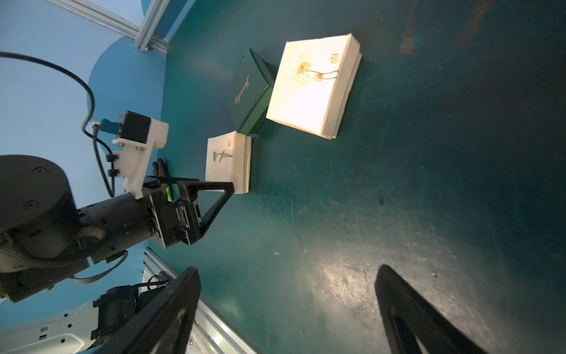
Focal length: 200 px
Q: For lining up with the small white box at <319, 64>, which lateral direction is correct for the gripper?
A: Right.
Q: Should the gripper be moved down or up in the picture so that it moves away from the small white box at <319, 64>?
A: Down.
Q: In reach or out of reach: with a 400 mm straight-line reach from the fingertips, is the dark green box at <250, 86> within reach? Answer yes or no.
A: Yes.
